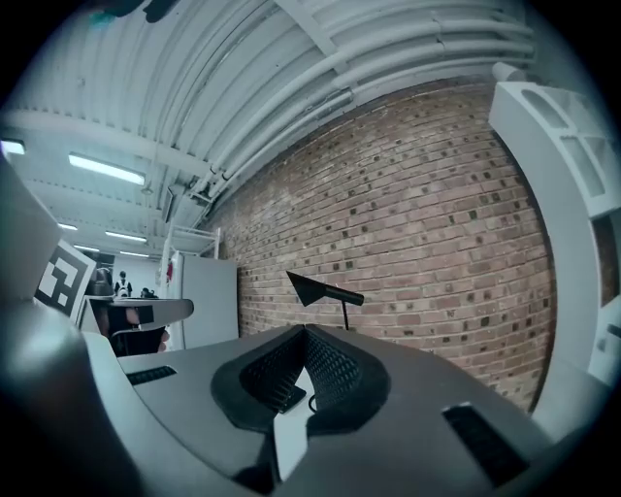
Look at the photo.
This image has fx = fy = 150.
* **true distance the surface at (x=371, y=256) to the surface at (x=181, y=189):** 2.690 m
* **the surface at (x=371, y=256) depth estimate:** 0.705 m
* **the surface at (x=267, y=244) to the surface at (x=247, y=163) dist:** 0.897 m
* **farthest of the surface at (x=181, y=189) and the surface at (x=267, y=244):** the surface at (x=181, y=189)
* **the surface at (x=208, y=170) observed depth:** 1.588 m
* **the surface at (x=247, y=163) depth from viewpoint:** 1.318 m
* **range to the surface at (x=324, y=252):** 0.865 m
